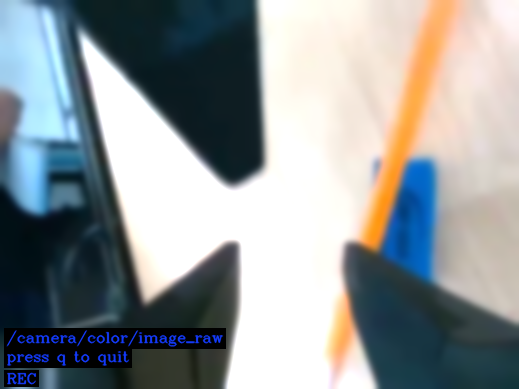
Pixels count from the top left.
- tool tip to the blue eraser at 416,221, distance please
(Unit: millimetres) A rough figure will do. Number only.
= 47
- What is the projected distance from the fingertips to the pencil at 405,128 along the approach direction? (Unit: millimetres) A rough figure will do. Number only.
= 33
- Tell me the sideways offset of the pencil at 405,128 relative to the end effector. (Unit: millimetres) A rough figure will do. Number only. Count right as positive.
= 41
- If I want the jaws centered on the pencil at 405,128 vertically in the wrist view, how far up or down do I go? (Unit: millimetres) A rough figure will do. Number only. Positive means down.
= -33
